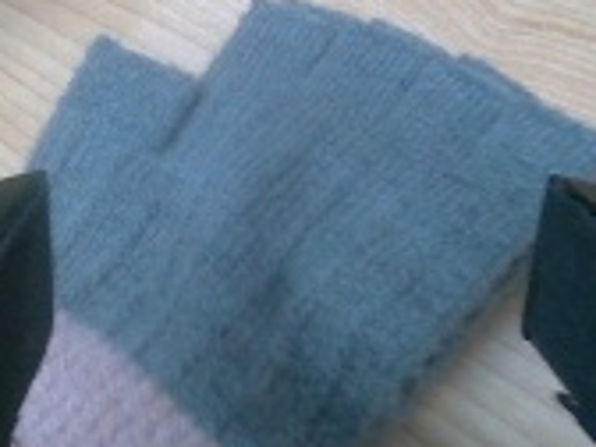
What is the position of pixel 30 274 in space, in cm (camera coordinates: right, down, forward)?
(-3.2, 0.6, 8.9)

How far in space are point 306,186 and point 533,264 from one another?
2.82 inches

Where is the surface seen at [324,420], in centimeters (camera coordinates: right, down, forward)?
(0.4, 3.5, 14.0)

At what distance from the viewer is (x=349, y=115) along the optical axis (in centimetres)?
17.6

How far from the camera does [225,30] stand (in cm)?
21.4

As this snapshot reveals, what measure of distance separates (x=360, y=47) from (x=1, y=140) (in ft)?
0.331

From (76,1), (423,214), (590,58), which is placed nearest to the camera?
(423,214)

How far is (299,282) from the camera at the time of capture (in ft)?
0.512

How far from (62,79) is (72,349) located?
0.093 meters

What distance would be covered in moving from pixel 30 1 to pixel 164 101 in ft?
0.263

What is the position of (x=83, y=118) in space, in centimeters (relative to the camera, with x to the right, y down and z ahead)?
(-5.3, -2.6, 18.3)

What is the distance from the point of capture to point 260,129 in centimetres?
17.7

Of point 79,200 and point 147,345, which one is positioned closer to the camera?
point 147,345

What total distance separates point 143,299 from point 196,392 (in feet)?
0.083

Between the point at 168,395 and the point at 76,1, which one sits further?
the point at 76,1

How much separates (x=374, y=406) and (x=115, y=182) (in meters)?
0.077

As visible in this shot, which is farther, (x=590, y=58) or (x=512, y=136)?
(x=590, y=58)

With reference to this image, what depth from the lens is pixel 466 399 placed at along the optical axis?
16.2 centimetres

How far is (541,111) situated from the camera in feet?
0.548

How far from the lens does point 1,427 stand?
0.260 feet

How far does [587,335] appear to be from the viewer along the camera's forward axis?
9.2 cm

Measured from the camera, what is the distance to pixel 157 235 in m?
0.168

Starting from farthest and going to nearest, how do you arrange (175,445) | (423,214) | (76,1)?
1. (76,1)
2. (423,214)
3. (175,445)
